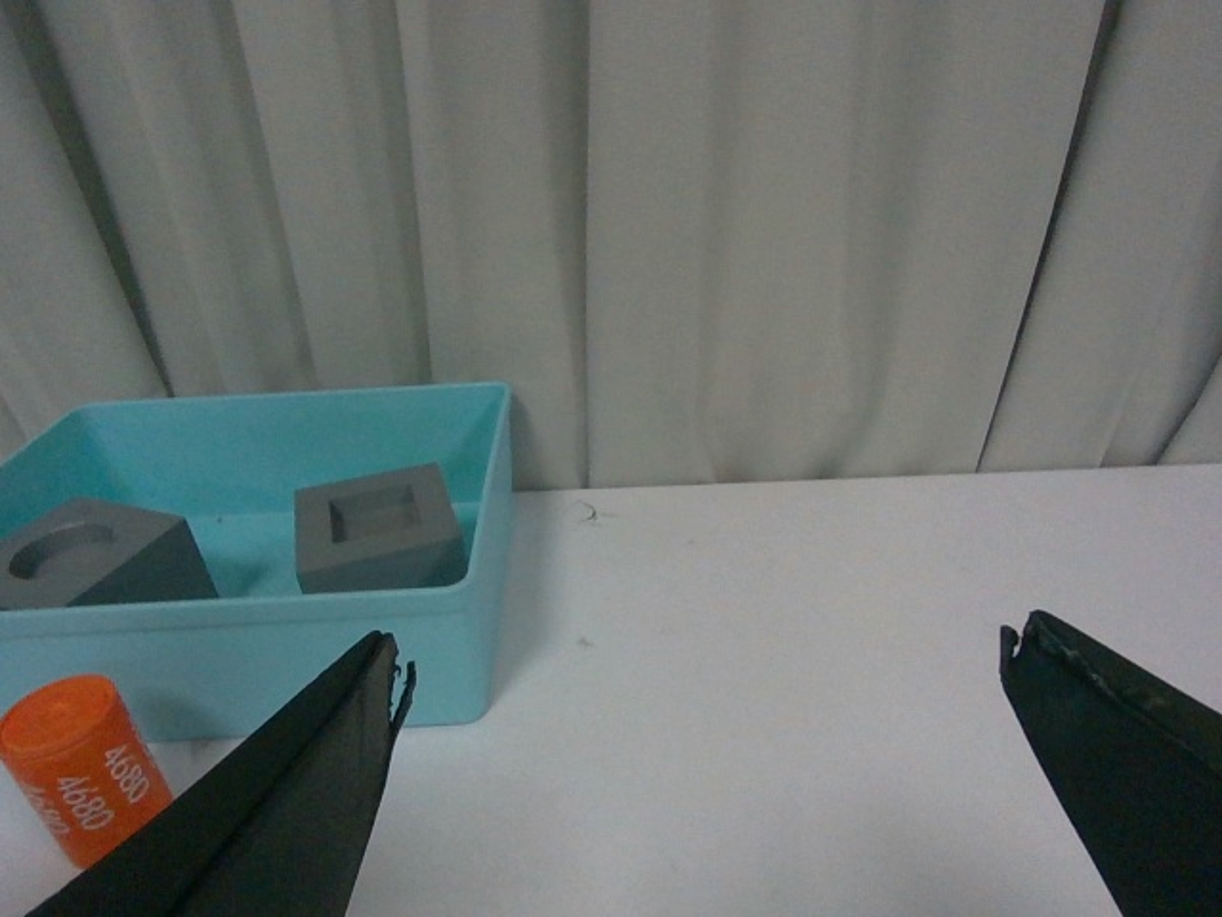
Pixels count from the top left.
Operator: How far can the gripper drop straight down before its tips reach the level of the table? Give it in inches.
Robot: 10.5
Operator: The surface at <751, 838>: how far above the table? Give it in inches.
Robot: 0.0
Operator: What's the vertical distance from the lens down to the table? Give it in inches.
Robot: 13.3
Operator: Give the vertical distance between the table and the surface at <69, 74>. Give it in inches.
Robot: 12.1
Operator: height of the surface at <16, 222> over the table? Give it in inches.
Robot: 8.9
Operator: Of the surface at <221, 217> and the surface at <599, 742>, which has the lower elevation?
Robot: surface at <599, 742>
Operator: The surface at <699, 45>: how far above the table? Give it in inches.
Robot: 12.4
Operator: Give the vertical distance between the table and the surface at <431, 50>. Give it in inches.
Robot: 12.5
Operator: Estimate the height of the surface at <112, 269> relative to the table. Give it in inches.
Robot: 7.4
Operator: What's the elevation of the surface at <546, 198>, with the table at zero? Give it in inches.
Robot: 9.0
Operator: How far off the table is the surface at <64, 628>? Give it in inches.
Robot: 3.7
